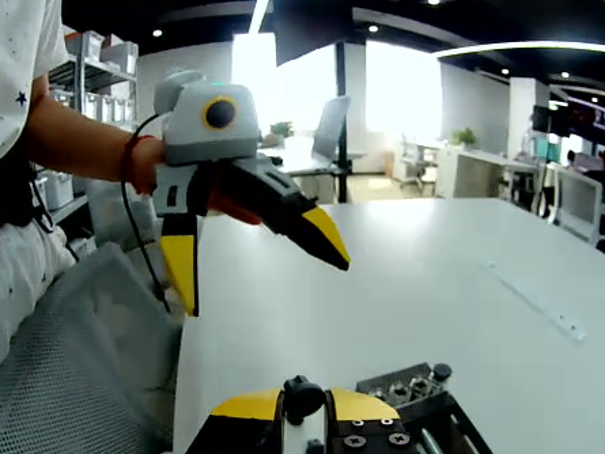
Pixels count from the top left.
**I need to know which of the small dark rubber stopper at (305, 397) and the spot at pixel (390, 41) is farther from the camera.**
the spot at pixel (390, 41)

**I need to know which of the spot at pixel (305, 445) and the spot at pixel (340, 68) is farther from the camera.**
the spot at pixel (340, 68)

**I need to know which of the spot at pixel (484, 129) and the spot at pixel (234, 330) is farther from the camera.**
the spot at pixel (484, 129)

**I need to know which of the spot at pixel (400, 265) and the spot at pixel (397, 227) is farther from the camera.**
the spot at pixel (397, 227)

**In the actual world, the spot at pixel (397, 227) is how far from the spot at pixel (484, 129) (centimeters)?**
approximately 601.6 cm

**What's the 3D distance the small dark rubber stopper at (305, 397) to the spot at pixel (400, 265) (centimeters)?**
approximately 47.2 cm

